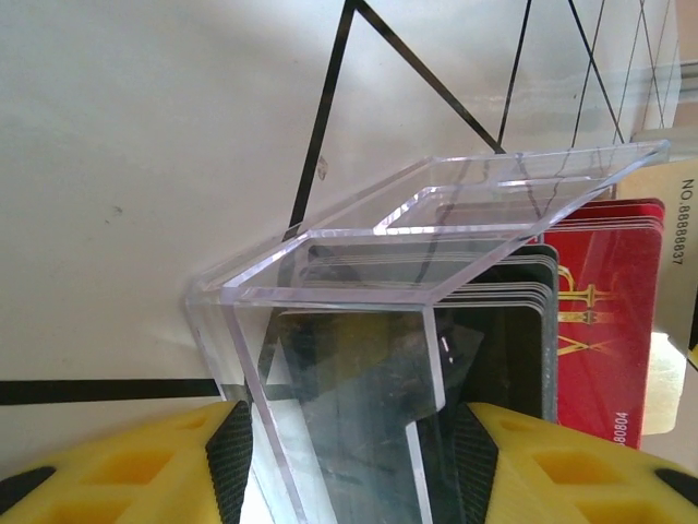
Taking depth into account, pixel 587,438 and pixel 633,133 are 410 millimeters apart.
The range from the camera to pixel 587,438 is 72 millimeters.
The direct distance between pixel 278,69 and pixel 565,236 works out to 78 millimeters.
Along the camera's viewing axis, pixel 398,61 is 126 millimeters out.
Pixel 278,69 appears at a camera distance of 95 millimeters.
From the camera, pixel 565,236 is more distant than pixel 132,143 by 30 millimeters.
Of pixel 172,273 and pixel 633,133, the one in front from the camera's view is pixel 172,273.
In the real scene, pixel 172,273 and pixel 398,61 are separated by 89 millimeters, point to point.
